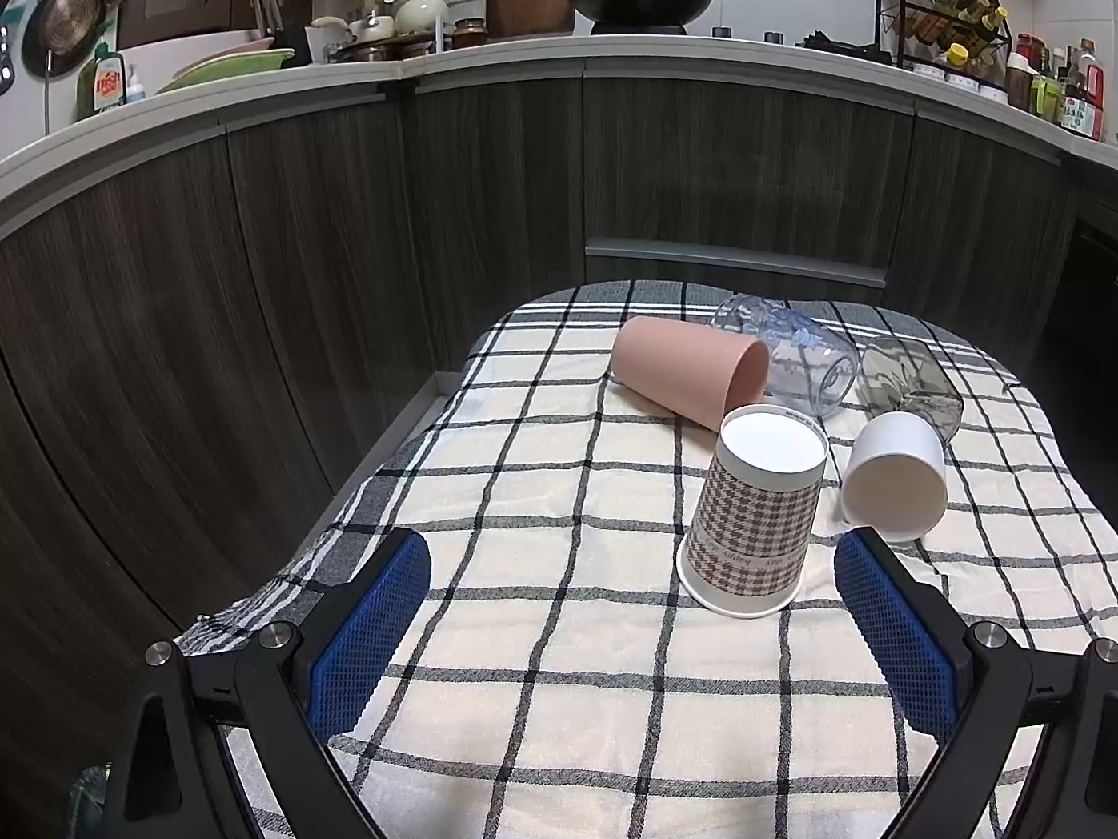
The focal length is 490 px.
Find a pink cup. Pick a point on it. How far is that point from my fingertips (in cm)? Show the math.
Where the fingertips would meet: pixel (631, 520), depth ≈ 13.1 cm
Pink cup: pixel (698, 371), depth ≈ 32.9 cm
Ahead = object depth - fingertip depth = 32.9 - 13.1 = 19.8 cm
Right of the fingertips ≈ 4.5 cm
Down from the fingertips ≈ -4.9 cm
Straight-line distance = sqrt(ahead^2 + right^2 + down^2) = sqrt(19.8^2 + 4.5^2 + (-4.9)^2) = 20.9 cm
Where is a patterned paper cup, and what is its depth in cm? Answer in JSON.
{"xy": [742, 555], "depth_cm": 21.5}
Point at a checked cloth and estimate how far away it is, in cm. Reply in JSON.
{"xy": [568, 724], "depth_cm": 17.9}
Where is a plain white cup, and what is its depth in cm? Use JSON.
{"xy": [893, 483], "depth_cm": 25.2}
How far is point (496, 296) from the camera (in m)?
0.995
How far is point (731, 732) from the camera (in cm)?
17.7
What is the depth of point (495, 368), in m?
0.424
